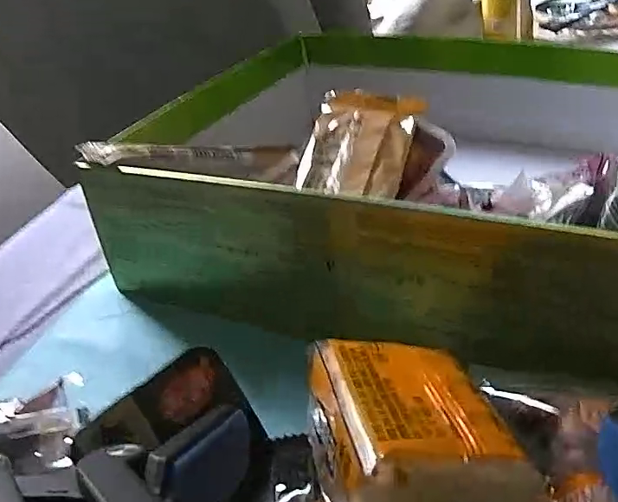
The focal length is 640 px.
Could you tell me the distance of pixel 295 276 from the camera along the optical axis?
24.1cm

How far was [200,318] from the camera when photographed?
0.923ft

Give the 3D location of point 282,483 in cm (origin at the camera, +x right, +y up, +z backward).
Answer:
(-1.0, -6.9, -18.5)

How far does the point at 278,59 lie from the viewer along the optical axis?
400 mm

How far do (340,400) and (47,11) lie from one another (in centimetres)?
66.3

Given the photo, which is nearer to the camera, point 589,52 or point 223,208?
point 223,208

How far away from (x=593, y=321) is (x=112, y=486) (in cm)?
15.5

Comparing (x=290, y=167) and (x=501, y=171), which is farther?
(x=501, y=171)

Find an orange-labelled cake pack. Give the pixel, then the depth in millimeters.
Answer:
[416, 460], 131 millimeters

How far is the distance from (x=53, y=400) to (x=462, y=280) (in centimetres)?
15.9

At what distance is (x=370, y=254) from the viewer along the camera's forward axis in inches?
8.52

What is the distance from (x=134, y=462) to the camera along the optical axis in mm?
100

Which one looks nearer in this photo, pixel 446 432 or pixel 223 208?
pixel 446 432

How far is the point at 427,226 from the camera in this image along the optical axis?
19.8 cm

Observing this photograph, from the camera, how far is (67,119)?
2.803 ft

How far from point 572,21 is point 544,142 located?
667mm

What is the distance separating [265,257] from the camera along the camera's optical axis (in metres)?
0.24

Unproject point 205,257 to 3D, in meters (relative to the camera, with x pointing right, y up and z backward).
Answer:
(-0.043, -0.003, -0.262)
